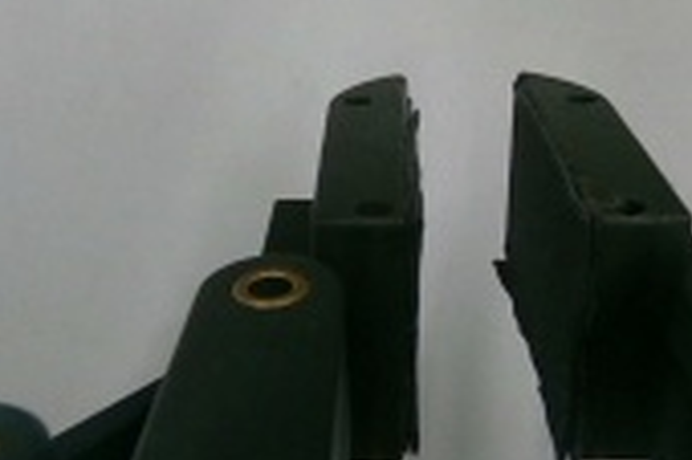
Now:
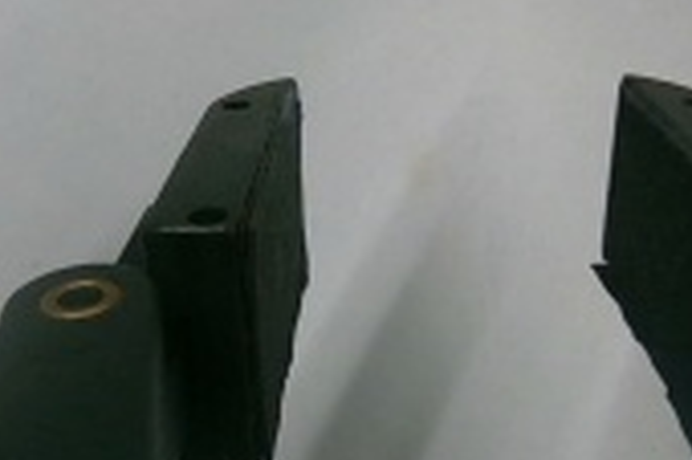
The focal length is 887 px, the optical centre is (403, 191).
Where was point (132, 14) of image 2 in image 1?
out of view
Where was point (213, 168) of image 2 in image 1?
on the gripper
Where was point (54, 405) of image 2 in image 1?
on the gripper
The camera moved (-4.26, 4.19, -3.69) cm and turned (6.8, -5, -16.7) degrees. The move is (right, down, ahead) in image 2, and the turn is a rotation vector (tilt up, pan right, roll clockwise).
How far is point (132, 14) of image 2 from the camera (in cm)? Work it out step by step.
Same point in image 1: out of view, so can't triangulate
Estimated depth ≈ 16.0 cm
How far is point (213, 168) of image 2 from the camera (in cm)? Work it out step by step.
Same point in image 1: it moves with the camera, so can't triangulate
Estimated depth ≈ 8.4 cm
